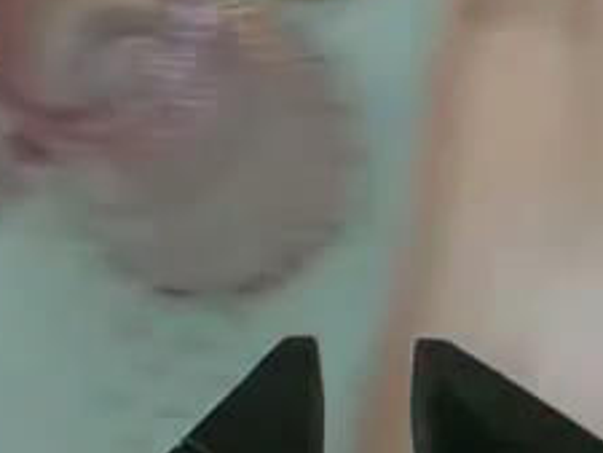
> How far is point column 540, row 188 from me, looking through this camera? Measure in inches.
13.1
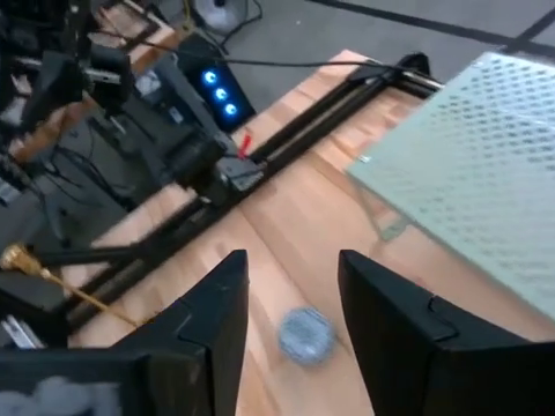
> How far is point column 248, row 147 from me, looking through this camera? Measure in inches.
29.4
